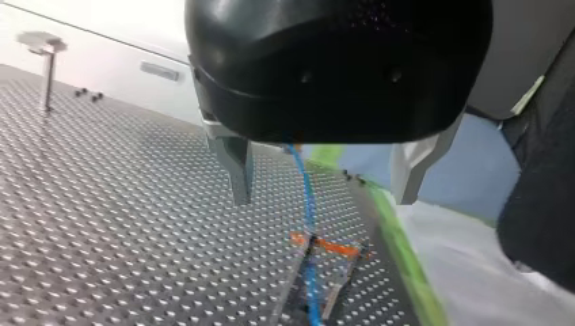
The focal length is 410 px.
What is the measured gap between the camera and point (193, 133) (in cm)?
76.9

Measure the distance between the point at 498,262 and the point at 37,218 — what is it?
2.320ft

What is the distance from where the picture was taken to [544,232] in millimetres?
771

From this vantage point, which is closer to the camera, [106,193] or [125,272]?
[125,272]

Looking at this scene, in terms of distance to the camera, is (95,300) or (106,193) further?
(106,193)

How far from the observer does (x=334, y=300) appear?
208 millimetres

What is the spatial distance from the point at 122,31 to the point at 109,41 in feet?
0.157

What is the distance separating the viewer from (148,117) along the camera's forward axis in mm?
767

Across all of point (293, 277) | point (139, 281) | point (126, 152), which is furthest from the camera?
point (126, 152)

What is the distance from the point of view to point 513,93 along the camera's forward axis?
121.2 cm

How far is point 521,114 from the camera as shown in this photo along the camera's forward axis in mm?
1230

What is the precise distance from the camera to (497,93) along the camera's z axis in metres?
1.218

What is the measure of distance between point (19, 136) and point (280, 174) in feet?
1.269

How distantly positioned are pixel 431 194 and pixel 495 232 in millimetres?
155

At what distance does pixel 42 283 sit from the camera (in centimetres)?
33.2

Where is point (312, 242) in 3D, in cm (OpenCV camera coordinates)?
(1.0, 3.1, 19.5)

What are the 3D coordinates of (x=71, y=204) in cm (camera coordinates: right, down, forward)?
(-23.5, 3.0, 44.1)

